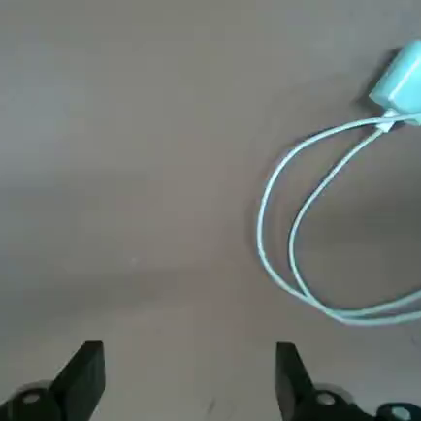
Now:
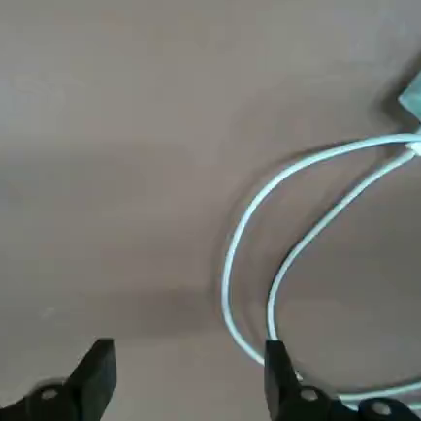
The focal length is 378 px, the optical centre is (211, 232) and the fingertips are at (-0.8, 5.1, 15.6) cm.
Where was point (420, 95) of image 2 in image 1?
[381, 93]
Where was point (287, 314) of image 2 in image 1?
[304, 252]
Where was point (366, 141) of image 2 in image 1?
[348, 124]
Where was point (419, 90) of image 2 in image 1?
[380, 90]
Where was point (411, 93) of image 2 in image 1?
[376, 92]
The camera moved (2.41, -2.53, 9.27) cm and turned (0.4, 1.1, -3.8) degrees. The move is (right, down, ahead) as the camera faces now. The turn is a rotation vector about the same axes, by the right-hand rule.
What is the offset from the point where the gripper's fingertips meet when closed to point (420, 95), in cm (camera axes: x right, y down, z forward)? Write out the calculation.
Match in image 1: (381, 93)
Lens distortion: small
With the camera's turn undone = (381, 93) rotated by (-0.4, -1.1, 3.8) degrees = (381, 108)
Shift in x = 381 - 420 = -39 px
Pixels from centre = 381 - 211 = 170 px
Depth = (focal length * move right - pixels from centre * move ahead) / shift = (378 * 2.41 - 170 * 9.27) / (-39) = (910.98 - 1575.9) / (-39) = -664.92 / (-39) = 17.0 cm
Right of the camera = (x - centre x) * depth / focal length = (420 - 211) * 17.0 / 378 = 9.4 cm
Down from the camera = (y - centre y) * depth / focal length = (95 - 232) * 17.0 / 378 = -6.2 cm
From the fingertips = (right, down, depth) - fingertips = (9.4, -6.2, 17.0) - (-0.8, 5.1, 15.6) = (10.2, -11.3, 1.4) cm
Would the fingertips close on that exact spot? no
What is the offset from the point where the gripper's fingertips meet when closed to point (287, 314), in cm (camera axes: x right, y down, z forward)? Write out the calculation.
Match in image 1: (304, 252)
Lens distortion: small
With the camera's turn undone = (304, 252) rotated by (-0.4, -1.1, 3.8) degrees = (295, 260)
Shift in y = 260 - 314 = -54 px
Pixels from centre = 260 - 232 = 28 px
Depth = (focal length * move down - pixels from centre * move ahead) / shift = (378 * (-2.53) - 28 * 9.27) / (-54) = (-956.34 - 259.56) / (-54) = -1215.9 / (-54) = 22.5 cm
Right of the camera = (x - centre x) * depth / focal length = (287 - 211) * 22.5 / 378 = 4.5 cm
Down from the camera = (y - centre y) * depth / focal length = (314 - 232) * 22.5 / 378 = 4.9 cm
From the fingertips = (right, down, depth) - fingertips = (4.5, 4.9, 22.5) - (-0.8, 5.1, 15.6) = (5.3, -0.2, 6.9) cm
Would the fingertips close on that exact spot? no
